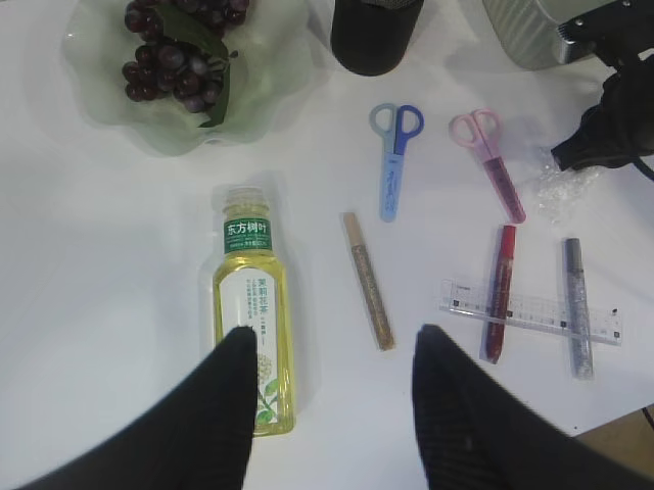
Scanning the picture right to left like Arabic text, which would you reach first, the scissors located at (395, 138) or the bottle located at (250, 296)?
A) the scissors
B) the bottle
A
In the camera image, the bottle located at (250, 296) is present on which side of the scissors: left or right?
A) left
B) right
A
If a waterline drawn on the image rose steadily from its bottom edge, which of the bottle located at (250, 296) or the scissors would it reach last?
A) the scissors
B) the bottle
A
